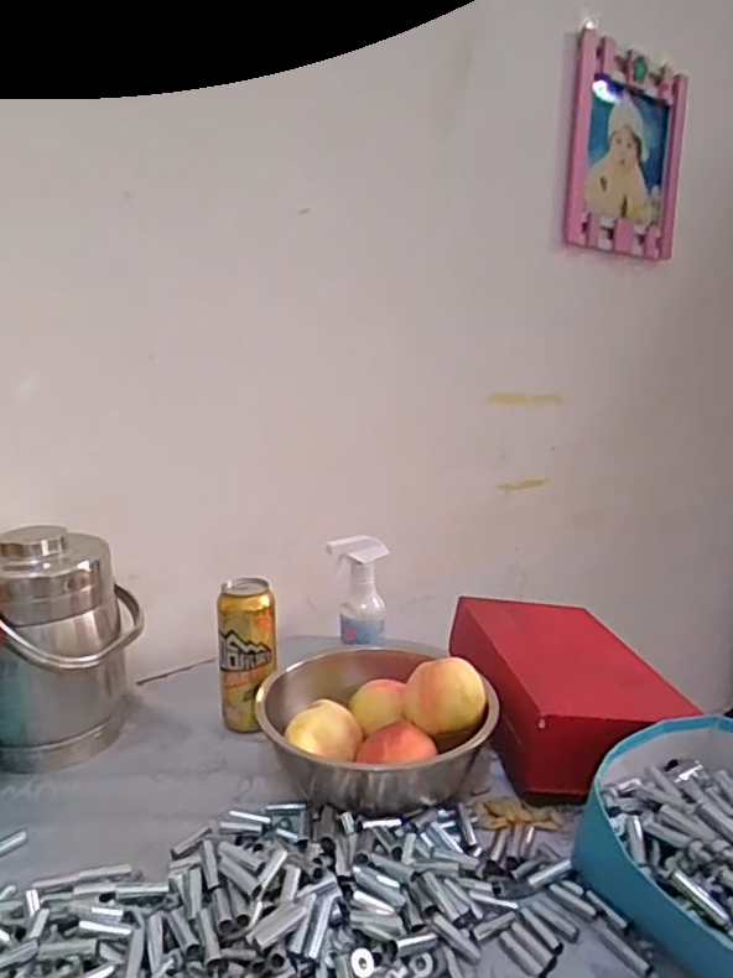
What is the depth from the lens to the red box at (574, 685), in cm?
79.5
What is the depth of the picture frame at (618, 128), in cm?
135.9
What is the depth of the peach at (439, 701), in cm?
71.4
